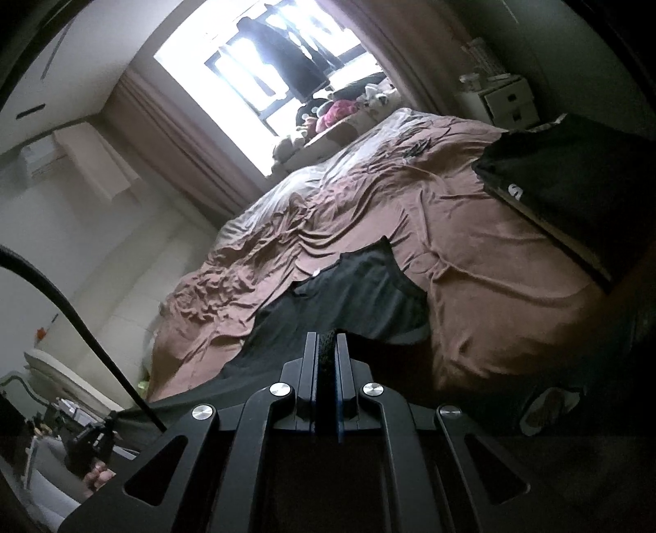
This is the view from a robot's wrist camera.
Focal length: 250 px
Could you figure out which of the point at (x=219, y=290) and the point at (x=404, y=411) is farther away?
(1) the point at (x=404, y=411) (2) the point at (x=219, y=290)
2
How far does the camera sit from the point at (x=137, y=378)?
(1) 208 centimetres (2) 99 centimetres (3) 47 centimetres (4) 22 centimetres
2
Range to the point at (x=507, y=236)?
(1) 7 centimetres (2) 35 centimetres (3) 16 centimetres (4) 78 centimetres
2
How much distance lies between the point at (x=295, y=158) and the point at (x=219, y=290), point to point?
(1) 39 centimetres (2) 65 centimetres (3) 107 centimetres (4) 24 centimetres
3
